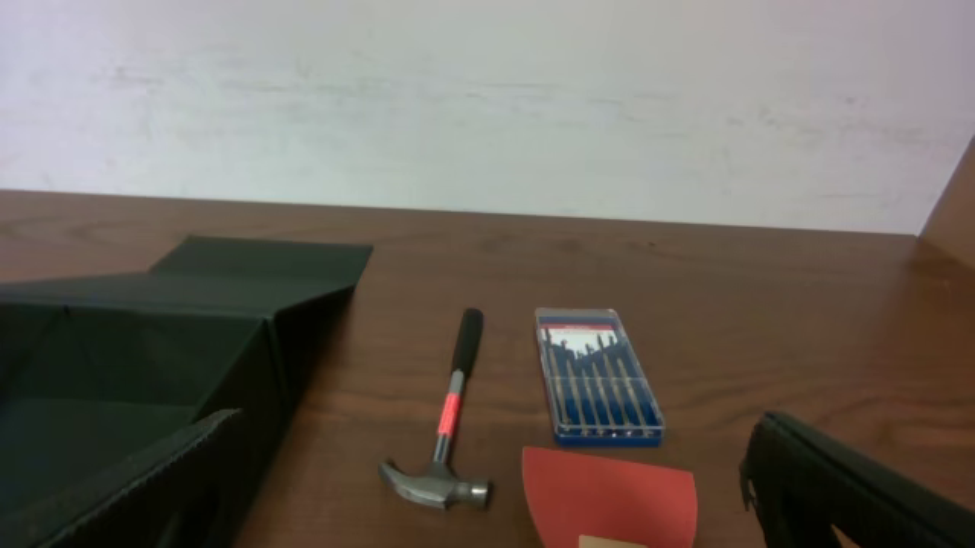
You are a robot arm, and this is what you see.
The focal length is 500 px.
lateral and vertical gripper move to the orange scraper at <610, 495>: Right 67 mm, down 148 mm.
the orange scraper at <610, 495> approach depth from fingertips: 119 mm.
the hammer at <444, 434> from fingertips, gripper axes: Left 25 mm, down 143 mm, forward 159 mm.
